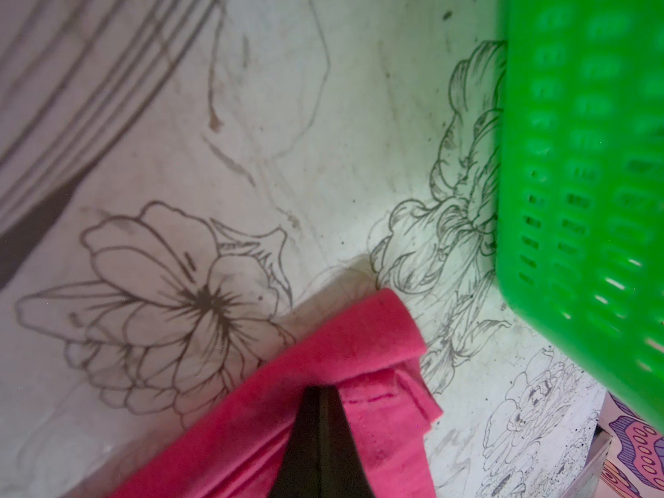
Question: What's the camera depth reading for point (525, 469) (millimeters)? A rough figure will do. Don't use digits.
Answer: Two hundred fifty-eight millimetres.

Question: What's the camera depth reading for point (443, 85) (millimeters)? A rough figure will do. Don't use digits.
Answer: Eighty-five millimetres.

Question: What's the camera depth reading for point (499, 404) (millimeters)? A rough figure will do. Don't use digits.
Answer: One hundred eighty-three millimetres.

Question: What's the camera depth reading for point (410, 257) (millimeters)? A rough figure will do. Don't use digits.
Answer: One hundred two millimetres.

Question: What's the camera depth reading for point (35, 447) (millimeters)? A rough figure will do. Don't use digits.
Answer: Sixty-two millimetres.

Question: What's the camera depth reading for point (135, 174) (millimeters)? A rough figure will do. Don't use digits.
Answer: Fifty-five millimetres.

